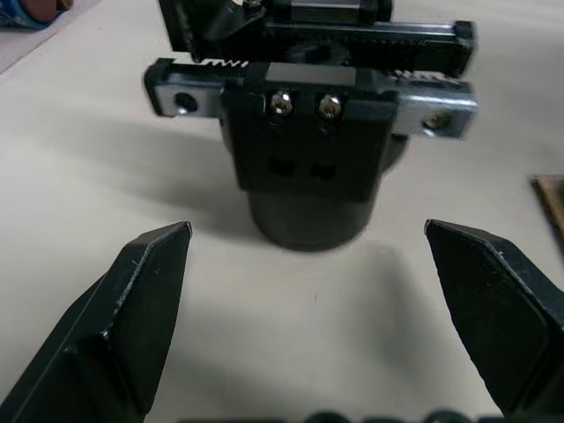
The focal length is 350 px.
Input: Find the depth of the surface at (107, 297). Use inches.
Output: 2.5 in
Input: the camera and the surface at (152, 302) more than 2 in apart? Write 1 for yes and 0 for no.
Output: 1
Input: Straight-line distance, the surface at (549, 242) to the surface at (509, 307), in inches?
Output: 3.1 in
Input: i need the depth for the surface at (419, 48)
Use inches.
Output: 3.2 in
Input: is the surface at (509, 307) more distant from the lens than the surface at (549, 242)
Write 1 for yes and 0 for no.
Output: 0
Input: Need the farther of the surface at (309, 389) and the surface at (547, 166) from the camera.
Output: The surface at (547, 166)
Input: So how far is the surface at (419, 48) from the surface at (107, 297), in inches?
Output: 3.4 in
